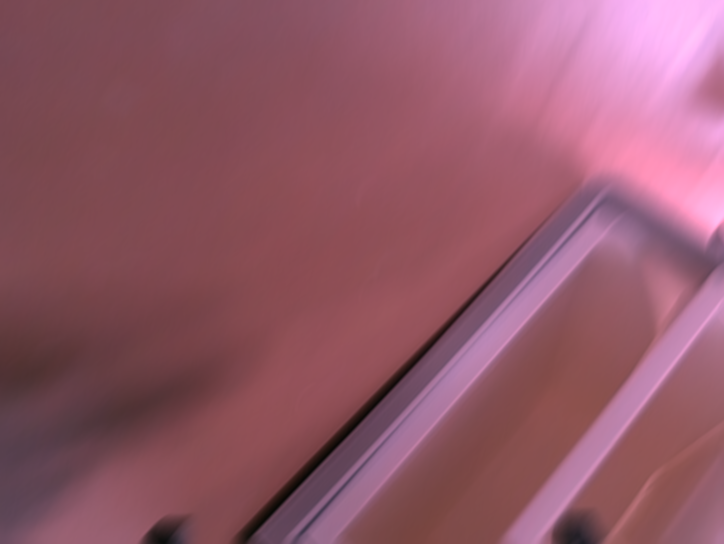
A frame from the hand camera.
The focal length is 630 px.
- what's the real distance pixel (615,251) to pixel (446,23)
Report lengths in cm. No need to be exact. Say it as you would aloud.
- twenty centimetres
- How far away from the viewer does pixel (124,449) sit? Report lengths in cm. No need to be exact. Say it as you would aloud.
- seventeen centimetres
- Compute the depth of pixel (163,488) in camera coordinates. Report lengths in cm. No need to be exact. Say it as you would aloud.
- twenty centimetres
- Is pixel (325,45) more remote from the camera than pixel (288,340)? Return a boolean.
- false
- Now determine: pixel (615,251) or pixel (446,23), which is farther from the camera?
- pixel (615,251)
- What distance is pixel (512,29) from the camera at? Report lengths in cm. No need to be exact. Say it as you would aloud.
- eighteen centimetres
